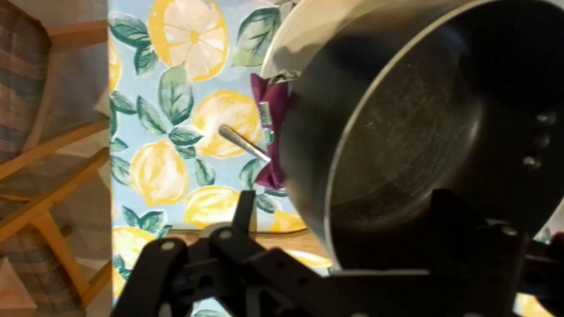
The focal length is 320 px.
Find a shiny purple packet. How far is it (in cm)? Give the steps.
Location: (271, 93)
Edge pixels: (270, 79), (270, 188)
Size in pixels = 188 - 79 = 109 px
Physical size ≈ 7.8 cm
Distance = focal length × physical size / size in pixels = 320 × 7.8 / 109 = 22.9 cm
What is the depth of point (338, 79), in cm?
15.8
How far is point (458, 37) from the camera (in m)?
0.230
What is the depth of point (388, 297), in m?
0.086
